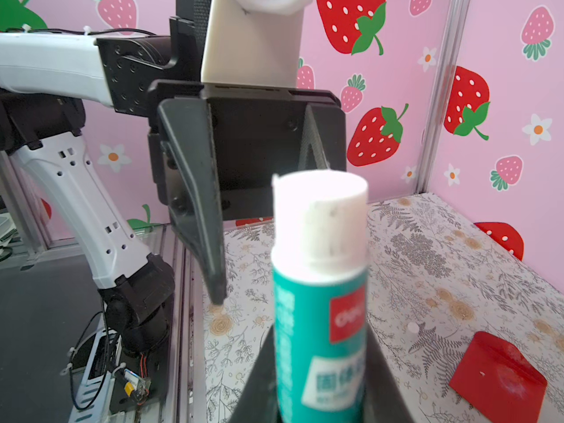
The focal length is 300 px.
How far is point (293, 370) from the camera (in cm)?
6.1
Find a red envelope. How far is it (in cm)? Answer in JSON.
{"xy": [495, 379], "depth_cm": 44.8}
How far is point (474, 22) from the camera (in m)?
0.720
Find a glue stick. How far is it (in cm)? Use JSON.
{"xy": [306, 392], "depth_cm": 6.0}
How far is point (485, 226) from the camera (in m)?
0.762
